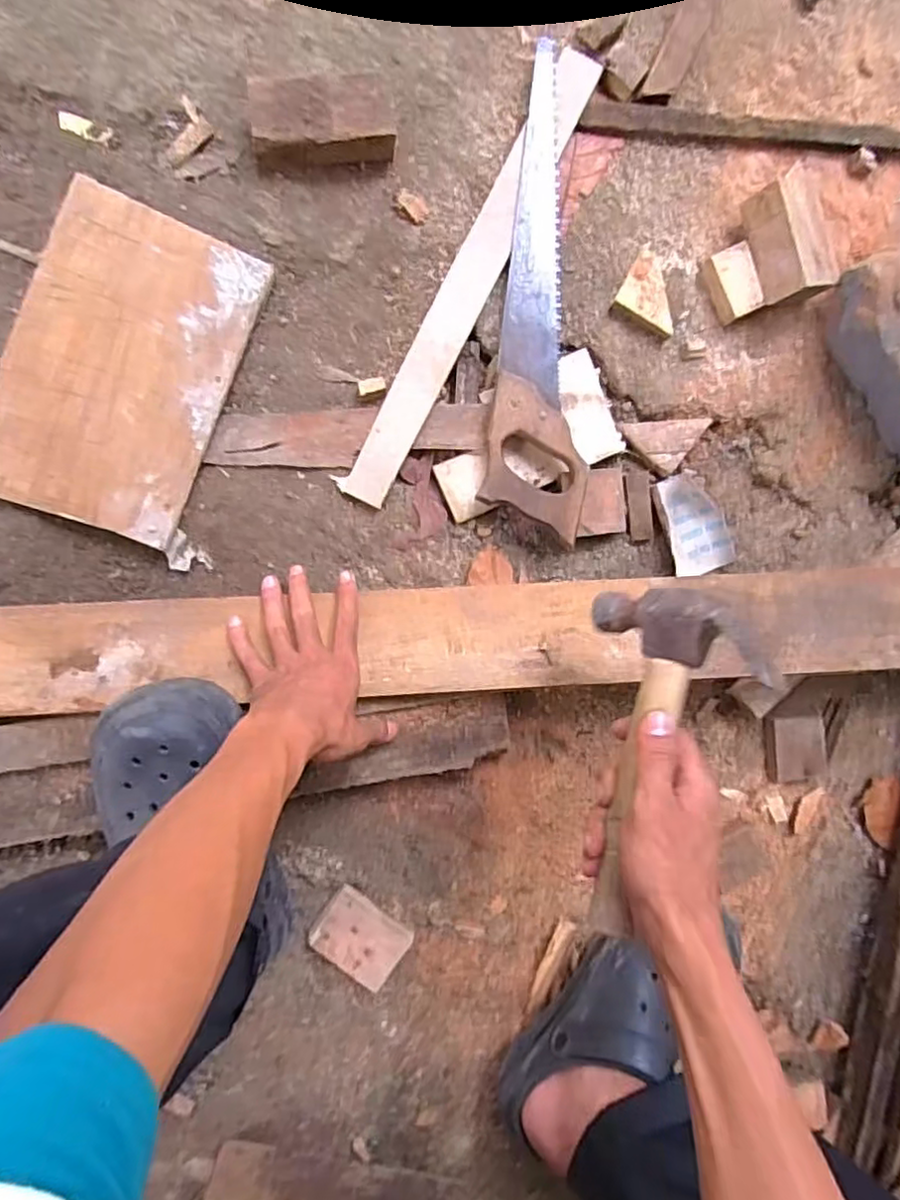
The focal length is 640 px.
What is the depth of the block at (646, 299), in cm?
58.6
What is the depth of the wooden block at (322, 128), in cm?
53.6
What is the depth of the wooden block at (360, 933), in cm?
58.0
